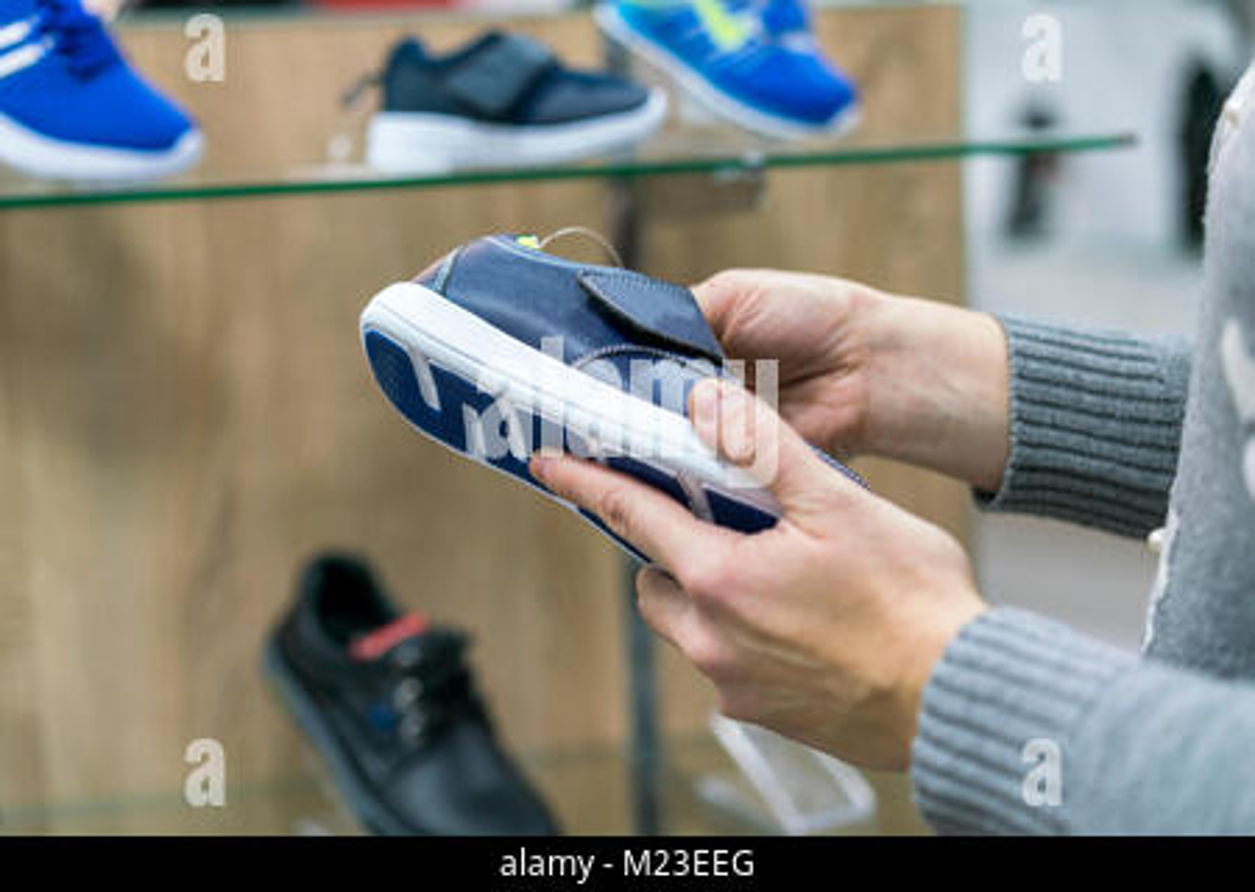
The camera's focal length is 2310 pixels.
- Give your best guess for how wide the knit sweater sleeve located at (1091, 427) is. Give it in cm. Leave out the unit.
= 8.2
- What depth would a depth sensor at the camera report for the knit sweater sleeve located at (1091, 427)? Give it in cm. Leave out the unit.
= 98.6
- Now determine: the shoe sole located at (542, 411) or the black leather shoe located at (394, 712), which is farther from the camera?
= black leather shoe
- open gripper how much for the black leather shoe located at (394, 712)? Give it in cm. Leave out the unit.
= 9.7
